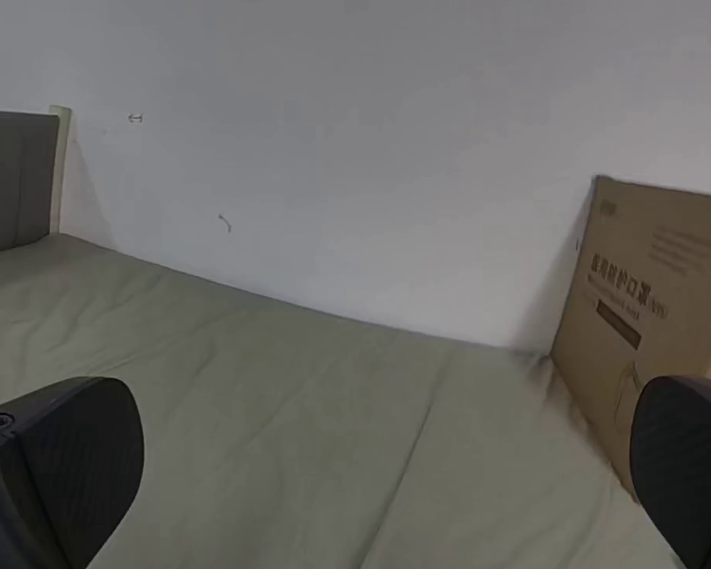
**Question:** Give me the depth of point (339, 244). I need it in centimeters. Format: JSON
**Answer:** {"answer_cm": 111.8}

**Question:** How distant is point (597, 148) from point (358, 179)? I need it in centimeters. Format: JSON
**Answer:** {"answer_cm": 62.2}

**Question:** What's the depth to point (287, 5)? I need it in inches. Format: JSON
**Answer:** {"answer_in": 37.5}

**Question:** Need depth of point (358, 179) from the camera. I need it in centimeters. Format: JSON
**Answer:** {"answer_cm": 106.6}

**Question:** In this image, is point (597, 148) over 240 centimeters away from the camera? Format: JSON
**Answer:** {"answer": false}

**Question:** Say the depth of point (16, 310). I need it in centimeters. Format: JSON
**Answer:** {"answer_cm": 72.4}

